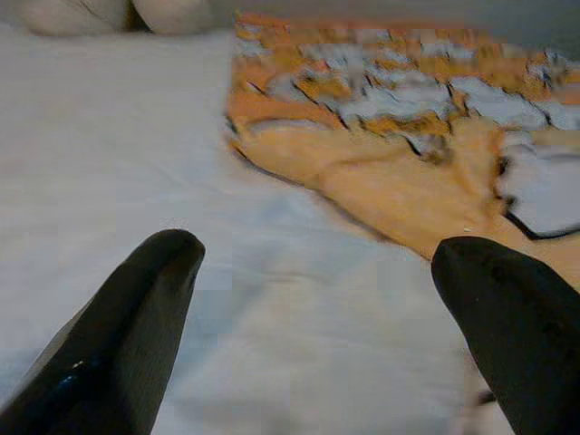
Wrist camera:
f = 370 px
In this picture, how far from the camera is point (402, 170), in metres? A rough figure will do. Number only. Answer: 0.34
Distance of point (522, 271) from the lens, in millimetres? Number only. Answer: 73
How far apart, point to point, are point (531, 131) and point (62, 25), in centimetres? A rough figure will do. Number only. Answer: 105
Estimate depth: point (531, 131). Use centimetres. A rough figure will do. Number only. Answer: 49
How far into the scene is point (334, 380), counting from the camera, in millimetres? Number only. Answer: 206
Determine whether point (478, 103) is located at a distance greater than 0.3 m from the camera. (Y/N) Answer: Y.
